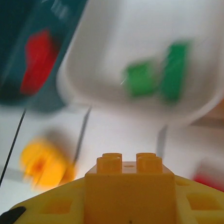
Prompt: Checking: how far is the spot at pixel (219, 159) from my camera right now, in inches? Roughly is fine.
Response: 8 in.

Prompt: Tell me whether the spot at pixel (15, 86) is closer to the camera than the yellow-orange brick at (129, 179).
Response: No.

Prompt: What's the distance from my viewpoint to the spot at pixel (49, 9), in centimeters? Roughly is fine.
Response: 33 cm.

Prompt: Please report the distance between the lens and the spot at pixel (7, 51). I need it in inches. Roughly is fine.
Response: 12 in.

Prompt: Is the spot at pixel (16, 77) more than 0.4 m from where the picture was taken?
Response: No.

